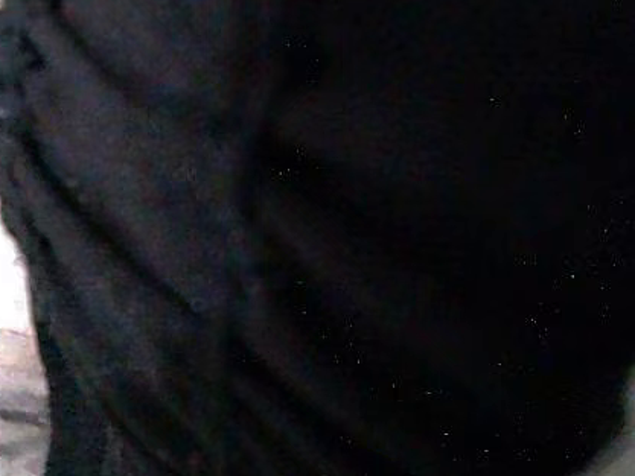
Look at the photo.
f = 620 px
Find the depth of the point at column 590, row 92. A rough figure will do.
about 7 centimeters
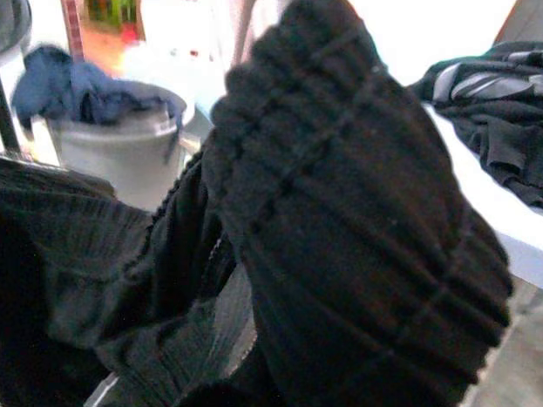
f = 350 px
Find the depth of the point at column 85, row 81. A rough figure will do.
about 61 centimeters
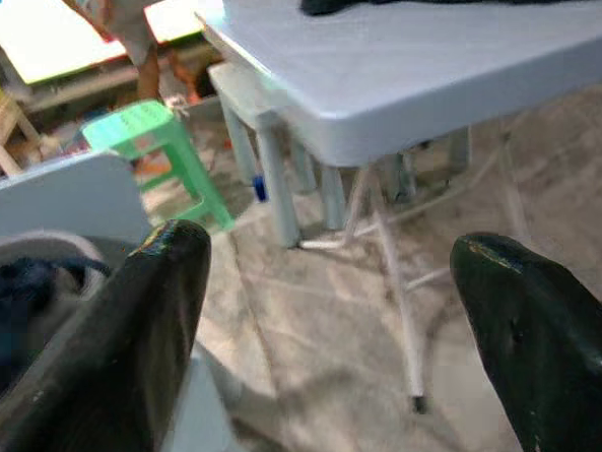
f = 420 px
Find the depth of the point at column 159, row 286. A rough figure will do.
about 7 centimeters
